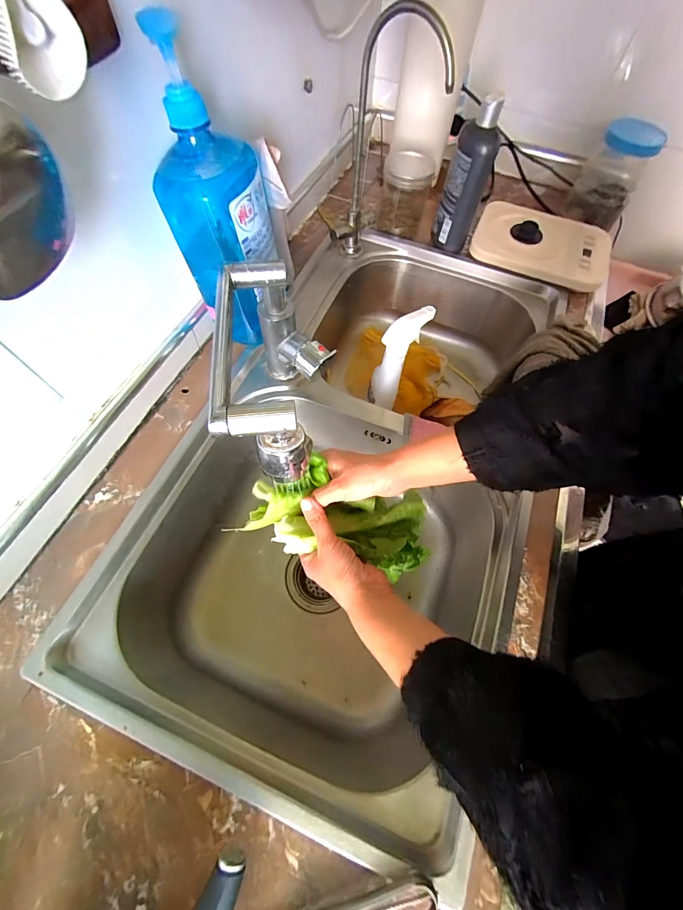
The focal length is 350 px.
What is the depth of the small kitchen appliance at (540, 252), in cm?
61.1
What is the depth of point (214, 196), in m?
0.34
